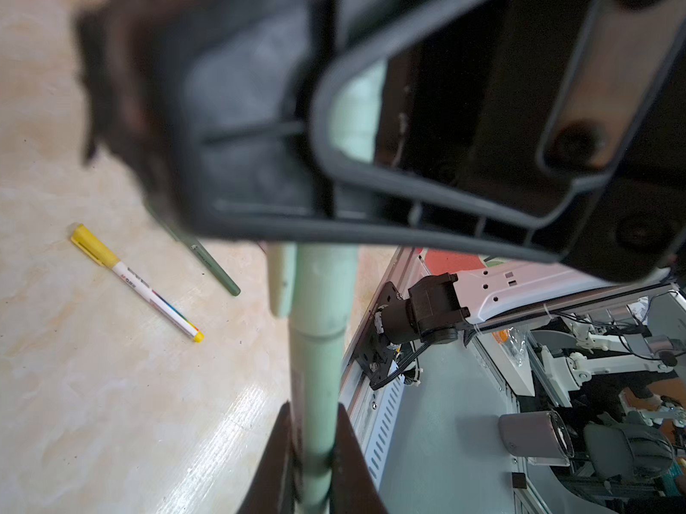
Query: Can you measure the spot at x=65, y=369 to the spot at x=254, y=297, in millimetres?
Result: roughly 181 millimetres
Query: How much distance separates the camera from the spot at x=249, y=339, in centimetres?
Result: roughly 31.8 centimetres
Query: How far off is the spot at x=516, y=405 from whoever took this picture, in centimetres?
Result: roughly 88.6 centimetres
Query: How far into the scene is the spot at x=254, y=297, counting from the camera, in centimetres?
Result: roughly 34.3 centimetres
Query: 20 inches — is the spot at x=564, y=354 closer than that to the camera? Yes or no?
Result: no
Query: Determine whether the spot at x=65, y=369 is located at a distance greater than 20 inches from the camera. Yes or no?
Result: no
